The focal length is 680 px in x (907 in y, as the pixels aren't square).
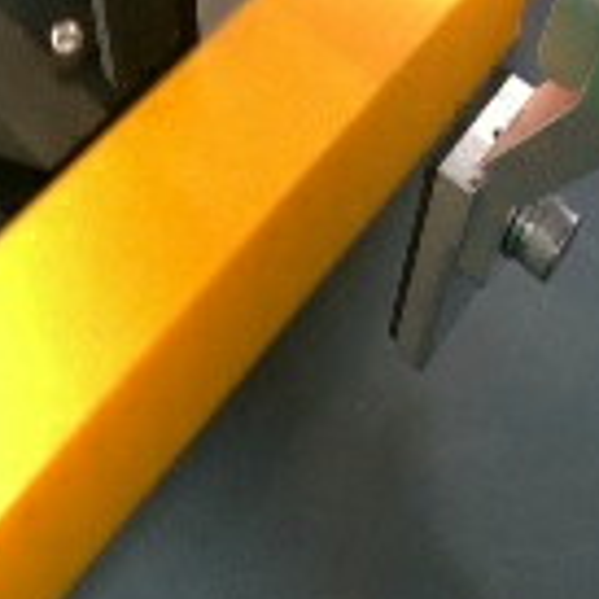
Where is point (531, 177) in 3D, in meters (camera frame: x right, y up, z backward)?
(0.033, 0.013, -0.100)

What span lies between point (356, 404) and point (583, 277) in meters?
0.063

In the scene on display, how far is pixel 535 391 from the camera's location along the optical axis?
0.530 ft

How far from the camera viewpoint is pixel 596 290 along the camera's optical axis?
0.174 metres

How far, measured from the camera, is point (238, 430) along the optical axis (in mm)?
155

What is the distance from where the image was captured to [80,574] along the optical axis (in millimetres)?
140

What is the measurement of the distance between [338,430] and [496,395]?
0.037 m

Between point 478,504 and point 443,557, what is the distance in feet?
0.040

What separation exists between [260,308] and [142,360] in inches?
1.41

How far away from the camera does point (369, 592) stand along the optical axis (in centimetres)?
14.1

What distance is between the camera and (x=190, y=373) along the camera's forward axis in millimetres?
138

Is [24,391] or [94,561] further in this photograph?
[94,561]

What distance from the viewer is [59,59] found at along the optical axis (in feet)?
0.628

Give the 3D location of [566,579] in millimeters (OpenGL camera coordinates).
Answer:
(54, -43, -143)

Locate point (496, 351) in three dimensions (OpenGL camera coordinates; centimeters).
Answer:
(4.6, -0.9, -16.6)

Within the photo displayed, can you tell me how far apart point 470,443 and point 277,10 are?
8.6cm

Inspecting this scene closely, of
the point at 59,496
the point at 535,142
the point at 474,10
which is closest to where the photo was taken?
the point at 535,142

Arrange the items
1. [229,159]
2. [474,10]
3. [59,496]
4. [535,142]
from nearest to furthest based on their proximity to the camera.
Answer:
1. [535,142]
2. [59,496]
3. [229,159]
4. [474,10]

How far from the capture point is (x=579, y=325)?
170mm

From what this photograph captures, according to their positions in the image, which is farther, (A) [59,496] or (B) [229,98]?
(B) [229,98]

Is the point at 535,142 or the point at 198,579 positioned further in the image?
the point at 198,579

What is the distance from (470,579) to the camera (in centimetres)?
14.3

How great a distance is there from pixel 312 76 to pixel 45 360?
73 millimetres
